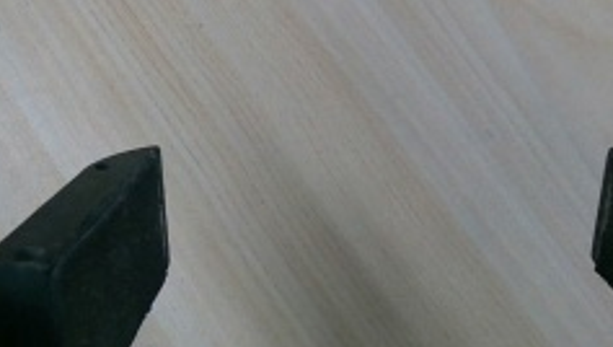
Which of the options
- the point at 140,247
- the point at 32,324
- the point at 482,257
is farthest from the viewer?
the point at 482,257

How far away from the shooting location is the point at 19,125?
0.522ft

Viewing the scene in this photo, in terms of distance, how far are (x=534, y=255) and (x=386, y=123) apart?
0.179ft

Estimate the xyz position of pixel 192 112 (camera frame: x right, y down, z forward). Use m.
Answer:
(-0.032, -0.017, 0.160)

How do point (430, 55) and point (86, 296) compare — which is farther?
point (430, 55)

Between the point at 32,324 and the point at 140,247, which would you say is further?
the point at 140,247

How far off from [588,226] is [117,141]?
134mm

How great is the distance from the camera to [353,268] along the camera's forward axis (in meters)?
0.153

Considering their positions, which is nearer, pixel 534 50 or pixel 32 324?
pixel 32 324

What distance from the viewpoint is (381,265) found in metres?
0.153

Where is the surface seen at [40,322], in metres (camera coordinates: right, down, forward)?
(-0.031, 0.017, 0.067)

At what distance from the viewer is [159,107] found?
0.160m

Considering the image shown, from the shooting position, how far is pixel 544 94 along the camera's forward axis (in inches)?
6.33

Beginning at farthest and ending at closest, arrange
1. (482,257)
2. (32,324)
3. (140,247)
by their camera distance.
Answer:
(482,257)
(140,247)
(32,324)

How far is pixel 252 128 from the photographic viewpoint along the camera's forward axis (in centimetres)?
15.9

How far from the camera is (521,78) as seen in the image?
161mm

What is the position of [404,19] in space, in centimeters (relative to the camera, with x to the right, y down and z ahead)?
(2.9, -4.6, 16.4)

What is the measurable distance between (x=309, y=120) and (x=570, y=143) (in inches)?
2.98

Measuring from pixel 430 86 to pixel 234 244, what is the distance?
0.071 metres

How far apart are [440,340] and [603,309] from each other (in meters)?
0.046

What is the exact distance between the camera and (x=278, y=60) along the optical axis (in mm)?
162

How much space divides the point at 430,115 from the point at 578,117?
44 mm

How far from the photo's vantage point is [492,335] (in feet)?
0.493
